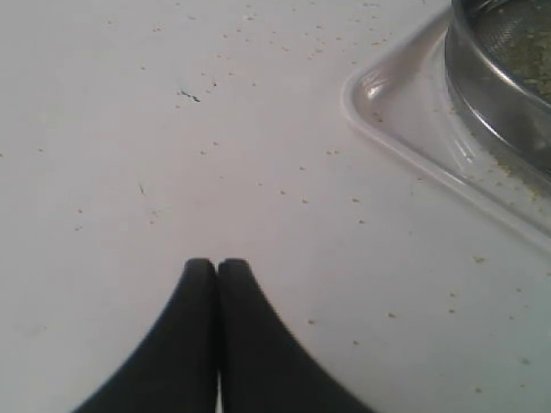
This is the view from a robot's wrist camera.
How big a vertical shift, in the gripper's frame, aims the gripper at the sieve at pixel (509, 29)?

Shift 0.9 inches up to line up.

Does the sieve at pixel (509, 29) appear on the right-hand side relative to the gripper?

yes

How far past the fingertips, in the pointing direction, is the sieve at pixel (509, 29)?

Estimated 9.2 inches.

